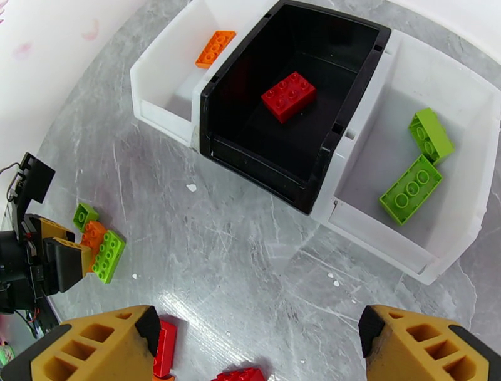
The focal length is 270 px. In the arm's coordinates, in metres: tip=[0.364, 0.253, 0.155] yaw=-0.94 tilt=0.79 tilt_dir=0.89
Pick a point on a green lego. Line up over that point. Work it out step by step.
Green lego: pixel (416, 184)
Spot straight below the gripper: (301, 289)
Error right in the picture ≈ 0.111 m
Error up in the picture ≈ 0.085 m
Picture right, in the arm's axes = (cos(yaw), sin(yaw)) = (cos(-0.94), sin(-0.94)) = (0.590, -0.808)
Picture up, in the arm's axes = (-sin(yaw), cos(yaw)) = (0.808, 0.590)
Move = error right * picture right + error up * picture up = 0.111 * (0.590, -0.808) + 0.085 * (0.808, 0.590) = (0.134, -0.040) m
Target = tip + move = (0.364, 0.253) + (0.134, -0.040) = (0.498, 0.213) m
Length of the move = sqrt(0.134^2 + (-0.040)^2) = 0.140 m
Lined up before the move (within 0.02 m)? 0.140 >= 0.02, so no
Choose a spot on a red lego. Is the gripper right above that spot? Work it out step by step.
Red lego: pixel (293, 93)
Spot straight below the gripper: (301, 289)
Error right in the picture ≈ 0.005 m (measured in the arm's xy plane; from this camera angle, the point appears left of the landing spot)
Error up in the picture ≈ 0.185 m
Picture right, in the arm's axes = (cos(yaw), sin(yaw)) = (cos(-0.94), sin(-0.94)) = (0.590, -0.808)
Picture up, in the arm's axes = (-sin(yaw), cos(yaw)) = (0.808, 0.590)
Move = error right * picture right + error up * picture up = 0.005 * (0.590, -0.808) + 0.185 * (0.808, 0.590) = (0.152, 0.105) m
Target = tip + move = (0.364, 0.253) + (0.152, 0.105) = (0.516, 0.358) m
Length of the move = sqrt(0.152^2 + 0.105^2) = 0.185 m
Lined up (within 0.02 m)? 0.185 >= 0.02, so no
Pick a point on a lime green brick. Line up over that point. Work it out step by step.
Lime green brick: pixel (112, 247)
Spot straight below the gripper: (301, 289)
Error right in the picture ≈ -0.219 m
Error up in the picture ≈ 0.035 m
Picture right, in the arm's axes = (cos(yaw), sin(yaw)) = (cos(-0.94), sin(-0.94)) = (0.590, -0.808)
Picture up, in the arm's axes = (-sin(yaw), cos(yaw)) = (0.808, 0.590)
Move = error right * picture right + error up * picture up = -0.219 * (0.590, -0.808) + 0.035 * (0.808, 0.590) = (-0.101, 0.198) m
Target = tip + move = (0.364, 0.253) + (-0.101, 0.198) = (0.263, 0.451) m
Length of the move = sqrt((-0.101)^2 + 0.198^2) = 0.222 m
Lined up before the move (within 0.02 m)? 0.222 >= 0.02, so no
